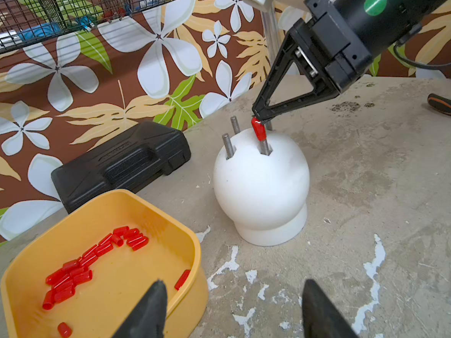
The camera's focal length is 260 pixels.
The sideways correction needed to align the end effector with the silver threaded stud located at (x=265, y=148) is 1.2 in to the right.
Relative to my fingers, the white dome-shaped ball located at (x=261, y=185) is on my right.
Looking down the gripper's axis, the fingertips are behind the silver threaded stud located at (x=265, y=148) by 7.3 in.
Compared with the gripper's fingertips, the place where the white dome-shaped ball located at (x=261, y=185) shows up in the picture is higher.
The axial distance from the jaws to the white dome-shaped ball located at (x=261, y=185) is 6.4 in.
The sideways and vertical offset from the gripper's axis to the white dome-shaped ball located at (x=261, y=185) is 1.1 in to the right and 2.6 in down.
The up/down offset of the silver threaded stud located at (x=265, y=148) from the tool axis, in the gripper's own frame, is 1.4 in down.
